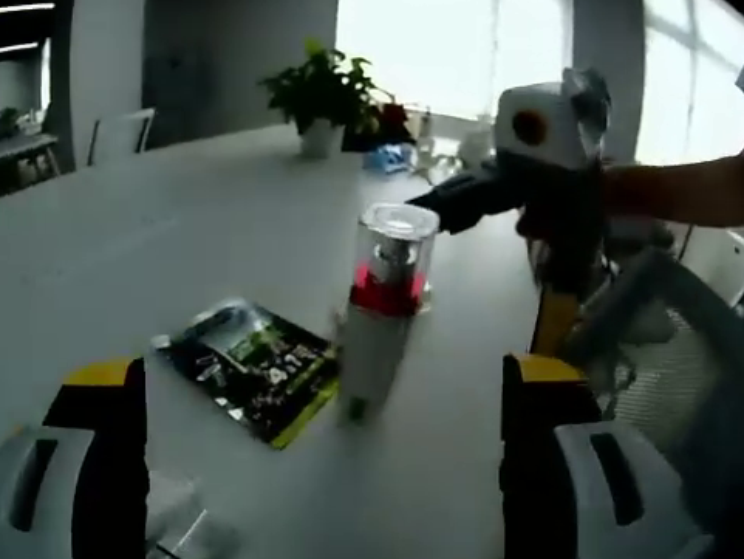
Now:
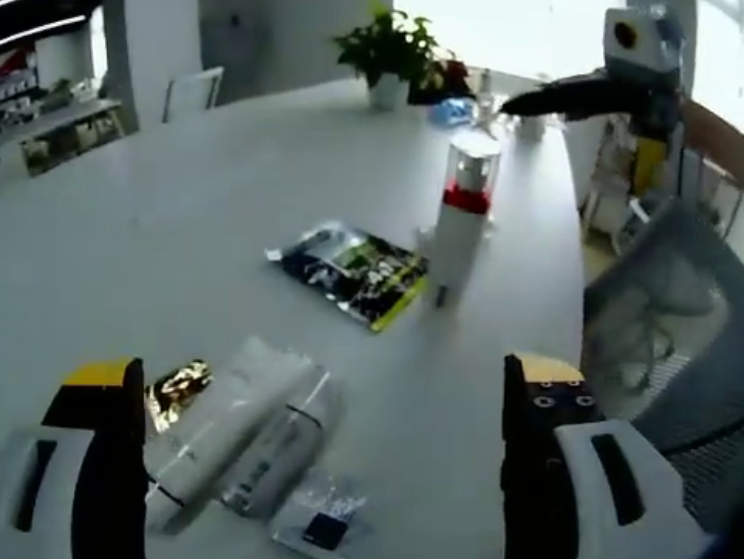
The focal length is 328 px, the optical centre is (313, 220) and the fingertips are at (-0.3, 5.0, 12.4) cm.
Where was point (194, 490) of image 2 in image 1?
out of view
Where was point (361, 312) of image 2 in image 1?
[259, 422]
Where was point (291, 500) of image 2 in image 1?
out of view
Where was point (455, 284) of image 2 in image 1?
[375, 394]
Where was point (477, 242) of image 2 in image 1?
[406, 335]
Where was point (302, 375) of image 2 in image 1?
[179, 506]
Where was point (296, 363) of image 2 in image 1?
[175, 487]
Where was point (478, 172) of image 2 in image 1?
[403, 259]
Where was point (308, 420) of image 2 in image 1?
out of view
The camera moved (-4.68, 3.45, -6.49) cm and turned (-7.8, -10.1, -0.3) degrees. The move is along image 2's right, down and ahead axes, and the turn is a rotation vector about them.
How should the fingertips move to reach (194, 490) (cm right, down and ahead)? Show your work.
Match in image 1: out of view, so can't triangulate
Estimated depth ≈ 14.0 cm
Right of the camera ≈ -7.3 cm
Down from the camera ≈ 16.5 cm
From the fingertips = (right, down, depth) - fingertips = (-7.3, 16.5, 14.0) - (-0.3, 5.0, 12.4) = (-7.0, 11.5, 1.6) cm
Between the fingers? no
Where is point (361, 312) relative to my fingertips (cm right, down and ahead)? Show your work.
Match in image 1: (259, 422)
Lens distortion: too large to triangulate
Estimated depth ≈ 29.5 cm
Right of the camera ≈ 4.4 cm
Down from the camera ≈ 8.5 cm
From the fingertips = (right, down, depth) - fingertips = (4.4, 8.5, 29.5) - (-0.3, 5.0, 12.4) = (4.7, 3.5, 17.1) cm
Between the fingers? no
